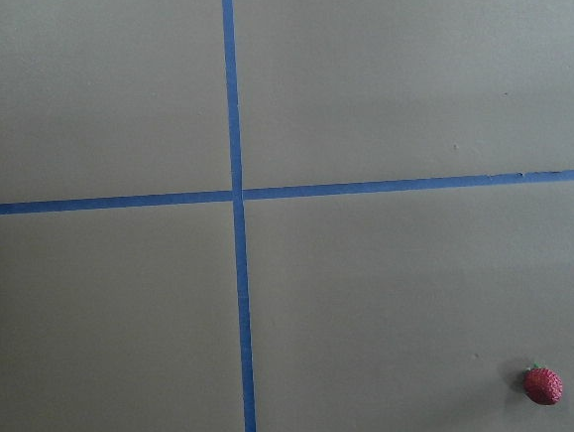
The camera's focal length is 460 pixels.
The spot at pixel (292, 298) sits 421 mm from the camera.
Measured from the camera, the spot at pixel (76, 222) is 422 mm away.
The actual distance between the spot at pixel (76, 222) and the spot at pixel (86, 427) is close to 182 mm.
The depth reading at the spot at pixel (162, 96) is 433 mm.
